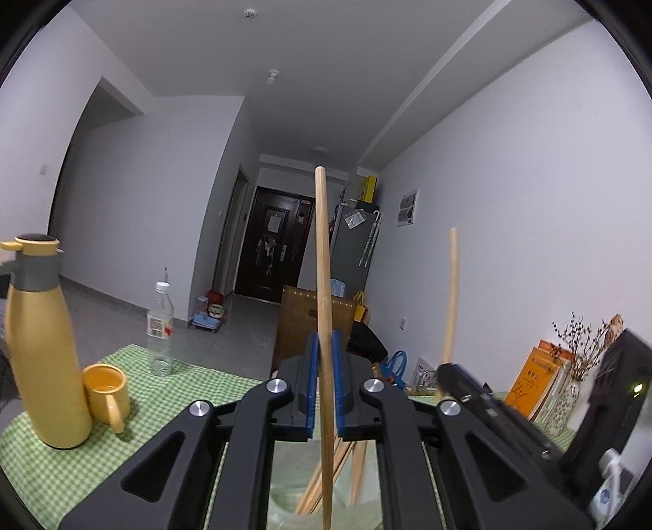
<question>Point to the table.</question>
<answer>(171, 391)</answer>
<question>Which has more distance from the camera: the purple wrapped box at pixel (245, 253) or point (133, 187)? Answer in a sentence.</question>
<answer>I'd need a view that shows the purple wrapped box, and this one doesn't.</answer>
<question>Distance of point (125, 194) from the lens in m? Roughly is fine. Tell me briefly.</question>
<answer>2.2 m from the camera.</answer>
